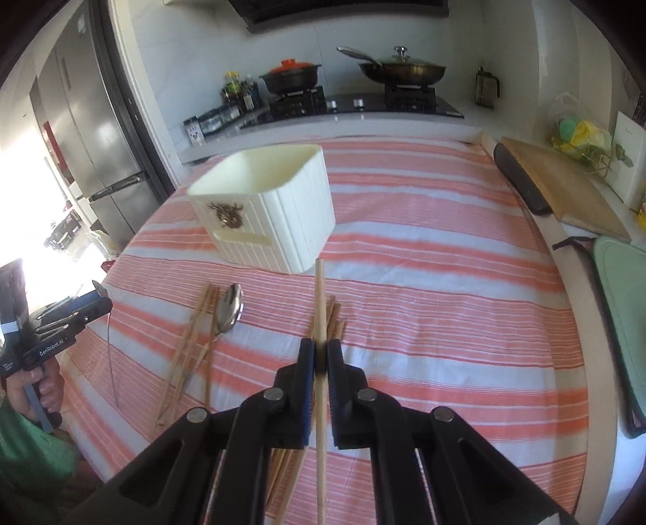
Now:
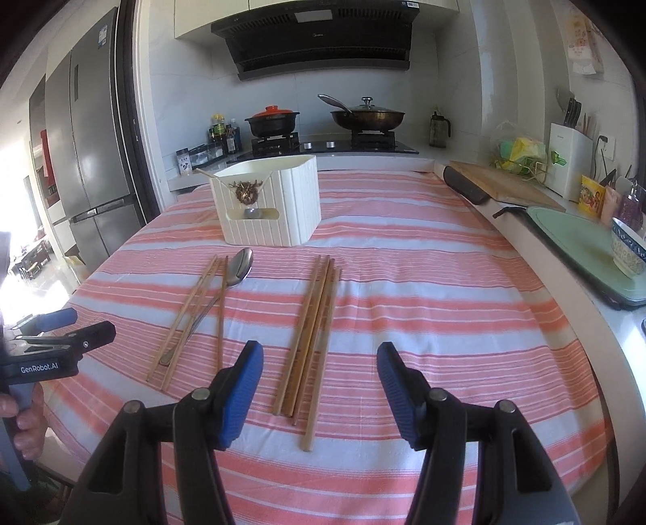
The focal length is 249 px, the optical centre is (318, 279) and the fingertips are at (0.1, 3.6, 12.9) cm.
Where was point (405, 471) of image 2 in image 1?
out of view
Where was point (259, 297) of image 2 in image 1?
[248, 356]
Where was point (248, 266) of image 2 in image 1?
[236, 310]
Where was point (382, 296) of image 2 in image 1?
[386, 378]
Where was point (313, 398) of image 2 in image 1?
[287, 494]
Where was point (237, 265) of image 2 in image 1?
[225, 309]
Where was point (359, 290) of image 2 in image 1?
[360, 364]
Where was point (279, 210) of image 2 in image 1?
[270, 238]
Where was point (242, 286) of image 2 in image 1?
[231, 336]
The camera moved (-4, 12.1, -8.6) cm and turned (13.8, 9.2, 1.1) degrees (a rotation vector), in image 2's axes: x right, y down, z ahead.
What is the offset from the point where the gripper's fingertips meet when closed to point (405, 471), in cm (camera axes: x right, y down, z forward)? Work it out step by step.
Same point in image 1: out of view, so can't triangulate
Depth by eye ≈ 12.6 cm
Right of the camera ≈ 6.1 cm
Down from the camera ≈ 13.4 cm
From the fingertips = (right, down, depth) − fingertips = (6.1, 13.4, 12.6) − (0.1, 3.6, 12.9) = (6.0, 9.8, -0.3) cm
Between the fingers? no
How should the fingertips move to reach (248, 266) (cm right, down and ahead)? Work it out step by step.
Same point in image 1: (236, 310)
Lens distortion: small
Corrected for the turn = (236, 310) rotated by (-13.8, -9.2, -1.1) degrees = (183, 381)
Parallax in y = 381 − 266 = 115 px
Pixels from centre = 381 − 279 = 102 px
Depth = (focal length × move down − pixels from centre × move ahead) / parallax = (249 × 12.1 − 102 × (-8.6)) / 115 = (3012.9 − (-877.2)) / 115 = 3890.1 / 115 = 33.8 cm
Right of the camera ≈ -9.9 cm
Down from the camera ≈ -1.8 cm
From the fingertips = (right, down, depth) − fingertips = (-9.9, -1.8, 33.8) − (0.1, 3.6, 12.9) = (-10.0, -5.4, 20.9) cm
Between the fingers? no
